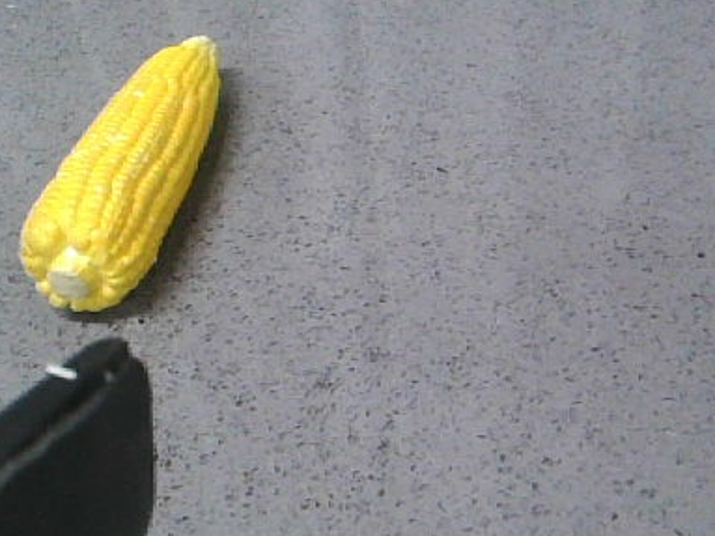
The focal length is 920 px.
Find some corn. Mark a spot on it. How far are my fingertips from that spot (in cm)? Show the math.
Where the fingertips would meet: at (454, 398), depth ≈ 11.7 cm
Corn: at (94, 228), depth ≈ 34.9 cm
Forward = object depth − fingertip depth = 34.9 − 11.7 = 23.2 cm
Right of the fingertips ≈ -13.0 cm
Down from the fingertips ≈ -0.1 cm
Straight-line distance = √(forward² + right² + down²) = √(23.2² + (-13.0)² + (-0.1)²) = 26.6 cm
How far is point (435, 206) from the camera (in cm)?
42.2
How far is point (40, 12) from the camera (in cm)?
57.8
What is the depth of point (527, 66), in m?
0.52
